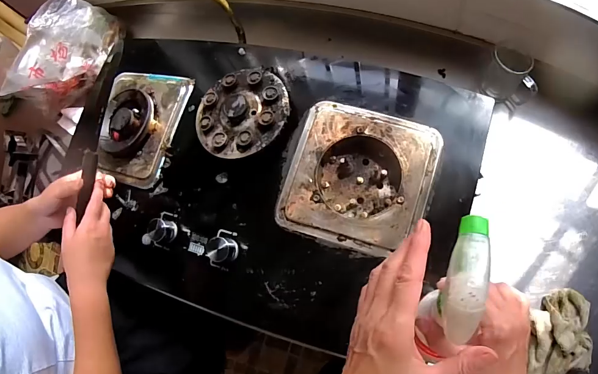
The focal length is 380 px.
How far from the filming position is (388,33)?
27.07 inches

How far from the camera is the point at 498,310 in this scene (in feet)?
0.898

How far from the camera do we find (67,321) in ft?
1.557

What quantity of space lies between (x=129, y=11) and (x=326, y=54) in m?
0.574

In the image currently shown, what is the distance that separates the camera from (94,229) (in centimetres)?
44.1

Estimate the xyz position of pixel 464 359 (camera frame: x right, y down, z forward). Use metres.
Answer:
(0.114, 0.119, 0.225)

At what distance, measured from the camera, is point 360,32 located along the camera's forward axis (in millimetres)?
705

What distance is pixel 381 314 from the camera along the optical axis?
0.840 ft

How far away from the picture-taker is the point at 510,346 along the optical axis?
255mm

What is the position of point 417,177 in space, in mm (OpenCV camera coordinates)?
(163, -16, 508)

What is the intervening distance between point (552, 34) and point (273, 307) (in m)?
0.613

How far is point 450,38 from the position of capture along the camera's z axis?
62.5cm

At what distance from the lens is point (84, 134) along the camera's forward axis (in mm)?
660

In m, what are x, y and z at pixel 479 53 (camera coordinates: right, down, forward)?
(0.314, -0.259, 0.604)
